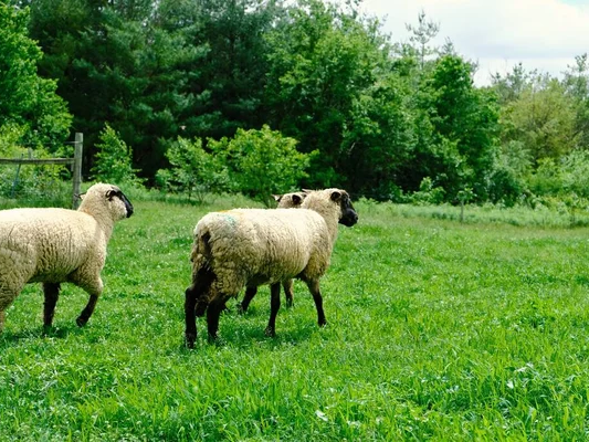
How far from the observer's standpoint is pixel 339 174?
4369 centimetres

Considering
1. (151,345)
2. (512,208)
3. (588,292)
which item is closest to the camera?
(151,345)

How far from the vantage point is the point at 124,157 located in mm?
32608

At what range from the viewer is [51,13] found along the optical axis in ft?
135

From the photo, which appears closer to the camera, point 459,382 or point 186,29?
point 459,382

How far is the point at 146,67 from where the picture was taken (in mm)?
41131

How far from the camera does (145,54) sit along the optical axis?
39883mm

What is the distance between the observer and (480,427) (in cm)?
432

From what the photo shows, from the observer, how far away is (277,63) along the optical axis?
4324 centimetres

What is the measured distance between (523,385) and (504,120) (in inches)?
2204

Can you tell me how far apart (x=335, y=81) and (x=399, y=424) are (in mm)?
38301

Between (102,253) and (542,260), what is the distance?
10386 millimetres

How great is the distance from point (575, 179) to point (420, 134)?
1034 centimetres

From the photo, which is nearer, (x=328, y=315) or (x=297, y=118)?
(x=328, y=315)

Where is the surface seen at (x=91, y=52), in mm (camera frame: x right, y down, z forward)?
(-12845, -10644, 40724)

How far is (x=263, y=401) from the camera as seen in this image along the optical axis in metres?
4.67

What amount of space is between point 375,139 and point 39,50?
2085 centimetres

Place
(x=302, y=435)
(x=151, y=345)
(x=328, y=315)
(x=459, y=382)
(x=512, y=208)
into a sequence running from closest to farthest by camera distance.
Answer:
1. (x=302, y=435)
2. (x=459, y=382)
3. (x=151, y=345)
4. (x=328, y=315)
5. (x=512, y=208)

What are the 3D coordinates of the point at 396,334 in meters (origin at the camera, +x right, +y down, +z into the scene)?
(1.18, 1.31, 7.52)

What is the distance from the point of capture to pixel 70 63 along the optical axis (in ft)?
134

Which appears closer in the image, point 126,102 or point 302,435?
point 302,435

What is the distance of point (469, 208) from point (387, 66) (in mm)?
15952

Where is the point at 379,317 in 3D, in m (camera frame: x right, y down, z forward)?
(1.13, 1.29, 8.64)
